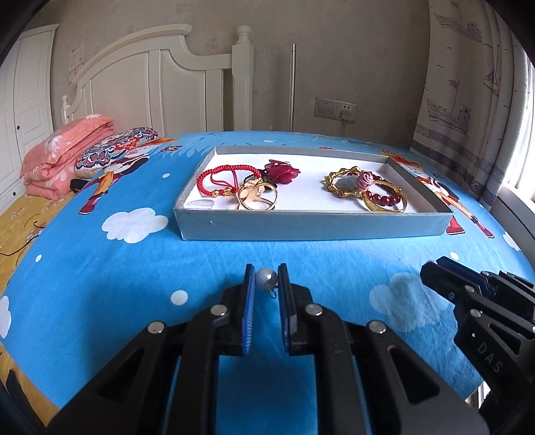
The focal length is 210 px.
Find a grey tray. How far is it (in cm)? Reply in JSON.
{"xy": [301, 229], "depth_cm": 16.5}
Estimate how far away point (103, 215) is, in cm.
19.6
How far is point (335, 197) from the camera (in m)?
0.23
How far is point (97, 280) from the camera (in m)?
0.12
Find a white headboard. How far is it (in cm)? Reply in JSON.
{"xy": [161, 84], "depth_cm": 71.5}
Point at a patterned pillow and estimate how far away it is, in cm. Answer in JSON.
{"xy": [114, 147], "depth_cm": 51.7}
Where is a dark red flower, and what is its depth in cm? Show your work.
Pixel: (283, 171)
Edge pixels: (267, 163), (292, 181)
Apparent size = √((292 − 267)² + (181 − 163)²) = 31 px
Actual size ≈ 3.9 cm
Depth = focal length × actual size / apparent size = 210 × 3.9 / 31 = 26.4 cm
